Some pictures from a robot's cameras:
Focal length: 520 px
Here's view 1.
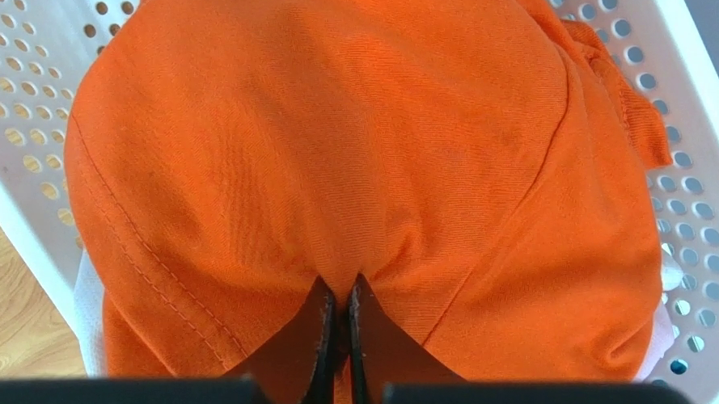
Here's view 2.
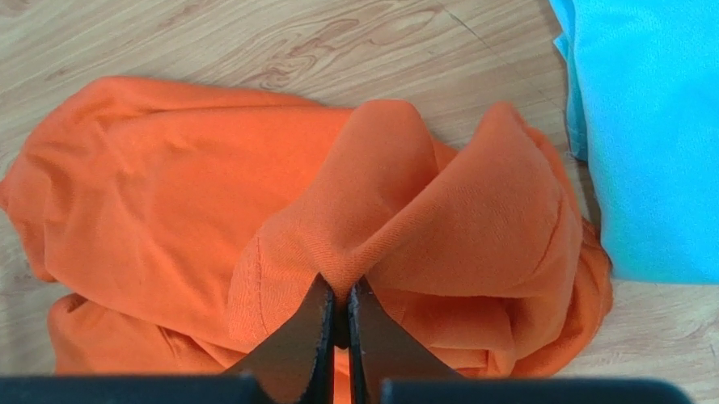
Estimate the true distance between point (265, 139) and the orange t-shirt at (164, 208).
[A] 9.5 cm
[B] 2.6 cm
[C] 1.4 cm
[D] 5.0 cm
[A] 9.5 cm
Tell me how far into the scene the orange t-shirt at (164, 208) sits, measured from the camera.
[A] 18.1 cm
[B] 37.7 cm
[B] 37.7 cm
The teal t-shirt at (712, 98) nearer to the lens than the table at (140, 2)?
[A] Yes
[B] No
[A] Yes
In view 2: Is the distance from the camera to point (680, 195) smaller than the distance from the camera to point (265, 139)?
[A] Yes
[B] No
[A] Yes
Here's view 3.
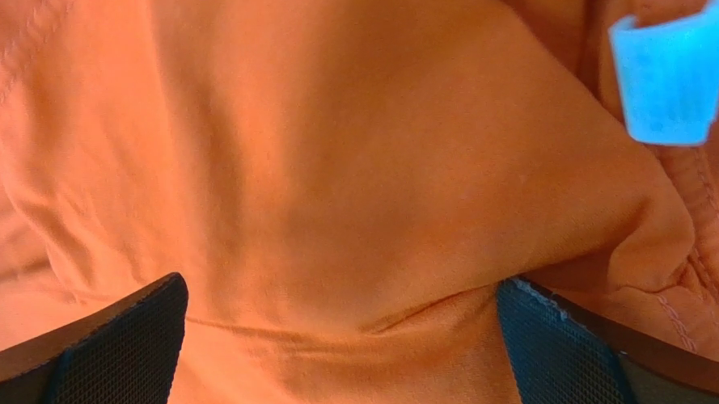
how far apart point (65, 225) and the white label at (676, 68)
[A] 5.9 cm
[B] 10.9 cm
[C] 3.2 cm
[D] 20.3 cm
[D] 20.3 cm
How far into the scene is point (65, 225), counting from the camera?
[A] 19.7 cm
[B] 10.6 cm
[A] 19.7 cm
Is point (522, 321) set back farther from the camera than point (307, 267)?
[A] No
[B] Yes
[A] No
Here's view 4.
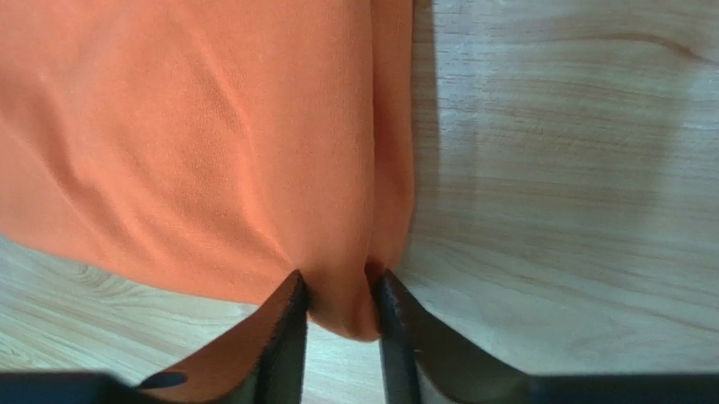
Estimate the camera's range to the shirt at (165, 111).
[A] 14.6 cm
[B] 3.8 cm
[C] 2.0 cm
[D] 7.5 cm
[A] 14.6 cm
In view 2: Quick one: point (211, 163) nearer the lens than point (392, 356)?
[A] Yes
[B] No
[B] No
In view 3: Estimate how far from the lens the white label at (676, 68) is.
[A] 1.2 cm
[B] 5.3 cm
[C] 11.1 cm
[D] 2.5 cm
[C] 11.1 cm
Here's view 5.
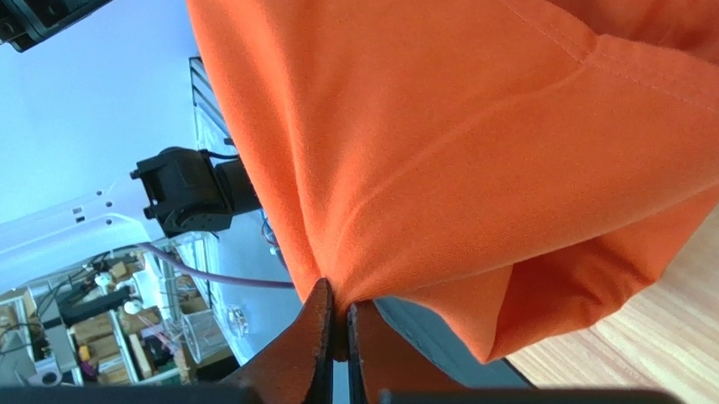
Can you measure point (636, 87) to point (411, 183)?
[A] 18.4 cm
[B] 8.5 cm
[B] 8.5 cm
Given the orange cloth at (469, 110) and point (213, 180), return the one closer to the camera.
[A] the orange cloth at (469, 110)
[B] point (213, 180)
[A] the orange cloth at (469, 110)
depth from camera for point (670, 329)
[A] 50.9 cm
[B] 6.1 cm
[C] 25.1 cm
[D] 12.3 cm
[C] 25.1 cm
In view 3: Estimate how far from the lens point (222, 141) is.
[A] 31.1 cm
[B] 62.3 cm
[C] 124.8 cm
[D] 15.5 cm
[D] 15.5 cm
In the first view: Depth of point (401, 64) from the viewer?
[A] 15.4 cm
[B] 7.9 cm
[A] 15.4 cm
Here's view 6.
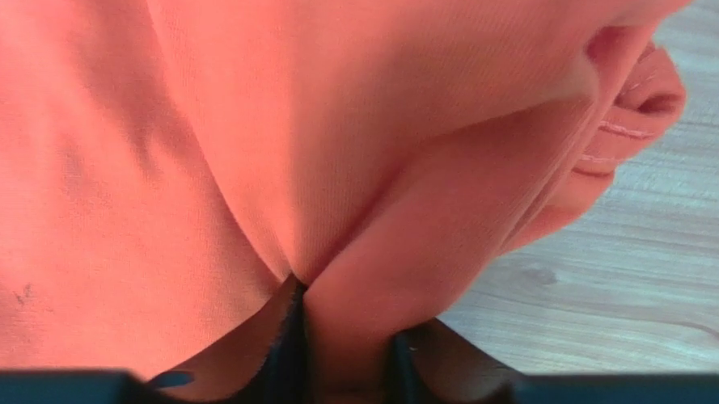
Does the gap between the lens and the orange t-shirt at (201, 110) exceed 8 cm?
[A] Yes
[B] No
[A] Yes
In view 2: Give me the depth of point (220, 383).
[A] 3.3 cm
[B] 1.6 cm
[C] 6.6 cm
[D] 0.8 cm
[A] 3.3 cm
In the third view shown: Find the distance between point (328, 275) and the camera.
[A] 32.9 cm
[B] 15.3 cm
[B] 15.3 cm
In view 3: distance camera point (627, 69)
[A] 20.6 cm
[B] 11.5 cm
[B] 11.5 cm
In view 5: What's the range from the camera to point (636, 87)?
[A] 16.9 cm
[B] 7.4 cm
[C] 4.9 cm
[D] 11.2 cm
[A] 16.9 cm
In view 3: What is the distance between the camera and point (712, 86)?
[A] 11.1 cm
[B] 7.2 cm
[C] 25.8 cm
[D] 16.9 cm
[A] 11.1 cm
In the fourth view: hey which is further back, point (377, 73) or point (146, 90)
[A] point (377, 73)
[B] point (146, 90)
[B] point (146, 90)
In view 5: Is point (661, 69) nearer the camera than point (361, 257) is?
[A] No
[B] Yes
[A] No
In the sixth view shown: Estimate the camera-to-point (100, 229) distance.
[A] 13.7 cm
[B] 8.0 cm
[A] 13.7 cm
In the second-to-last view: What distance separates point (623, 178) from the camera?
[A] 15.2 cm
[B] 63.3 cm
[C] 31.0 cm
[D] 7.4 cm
[A] 15.2 cm
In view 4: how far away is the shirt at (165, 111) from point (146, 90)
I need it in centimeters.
0.8 cm
